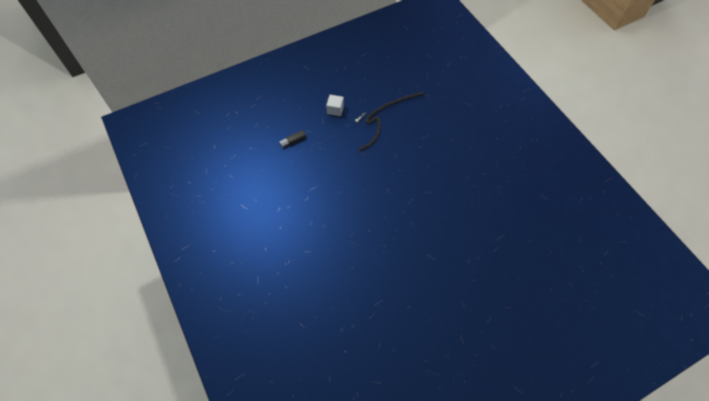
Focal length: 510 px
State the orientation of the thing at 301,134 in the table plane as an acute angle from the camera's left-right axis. 30°
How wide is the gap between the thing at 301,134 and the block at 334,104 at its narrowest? 6.6 centimetres
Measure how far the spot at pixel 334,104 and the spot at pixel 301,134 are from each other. 9.3 centimetres
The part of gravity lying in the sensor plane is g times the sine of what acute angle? 28°
